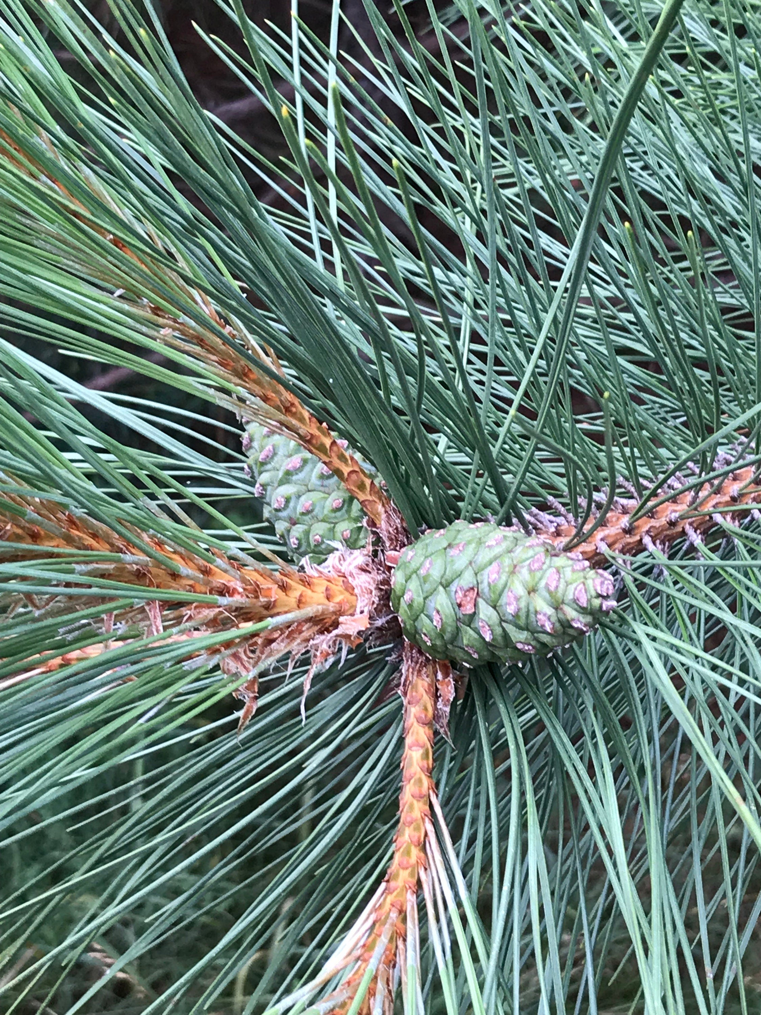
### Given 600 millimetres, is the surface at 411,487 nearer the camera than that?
yes

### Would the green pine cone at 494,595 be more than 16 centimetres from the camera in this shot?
yes

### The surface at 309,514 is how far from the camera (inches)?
13.0 inches, roughly.

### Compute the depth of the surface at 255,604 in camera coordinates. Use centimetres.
About 29.5 centimetres.

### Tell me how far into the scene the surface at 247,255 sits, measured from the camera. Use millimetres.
Maybe 272 millimetres.

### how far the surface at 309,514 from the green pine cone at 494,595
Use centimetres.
Straight line: 6.4 centimetres.

